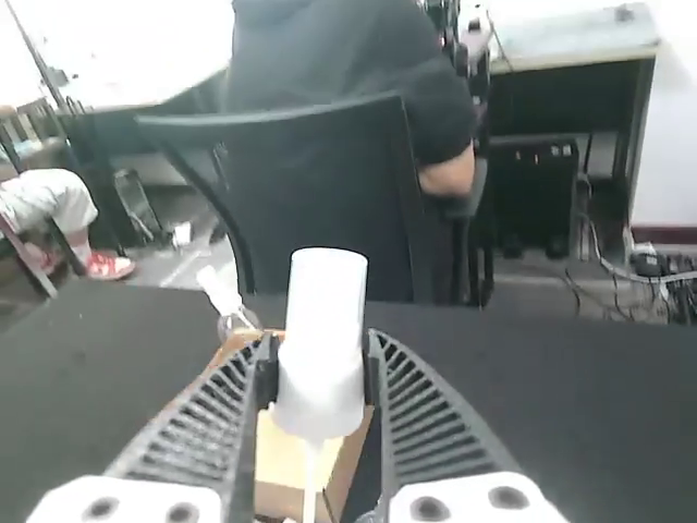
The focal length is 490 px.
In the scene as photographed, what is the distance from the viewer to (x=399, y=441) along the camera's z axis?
9.1cm

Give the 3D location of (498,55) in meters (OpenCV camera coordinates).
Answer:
(0.407, -0.520, 1.290)

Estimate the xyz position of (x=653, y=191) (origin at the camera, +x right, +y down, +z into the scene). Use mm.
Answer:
(906, -185, 1438)

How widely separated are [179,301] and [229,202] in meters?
0.173

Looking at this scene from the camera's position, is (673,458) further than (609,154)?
No

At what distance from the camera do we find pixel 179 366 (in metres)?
0.501

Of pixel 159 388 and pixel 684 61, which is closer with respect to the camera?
pixel 159 388

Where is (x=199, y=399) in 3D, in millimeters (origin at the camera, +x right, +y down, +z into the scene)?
(-29, 29, 100)

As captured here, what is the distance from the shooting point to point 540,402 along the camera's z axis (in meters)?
0.387

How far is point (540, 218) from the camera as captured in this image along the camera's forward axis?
150.5cm

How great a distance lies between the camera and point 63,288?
0.664 metres

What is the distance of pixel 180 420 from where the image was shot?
94 millimetres

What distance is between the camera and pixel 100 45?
202.3 cm

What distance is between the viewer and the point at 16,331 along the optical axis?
1.997ft

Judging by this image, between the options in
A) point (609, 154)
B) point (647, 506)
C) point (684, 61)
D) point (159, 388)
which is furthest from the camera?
point (609, 154)

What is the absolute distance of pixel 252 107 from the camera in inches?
25.73

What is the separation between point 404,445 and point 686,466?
34.0 centimetres

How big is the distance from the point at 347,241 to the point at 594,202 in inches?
49.18

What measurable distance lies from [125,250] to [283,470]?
1.898 m

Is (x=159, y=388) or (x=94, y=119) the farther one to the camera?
(x=94, y=119)

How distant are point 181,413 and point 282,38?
1.946 feet

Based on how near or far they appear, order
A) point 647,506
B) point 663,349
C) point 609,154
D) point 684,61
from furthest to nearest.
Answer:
1. point 609,154
2. point 684,61
3. point 663,349
4. point 647,506

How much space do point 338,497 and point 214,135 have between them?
0.460m
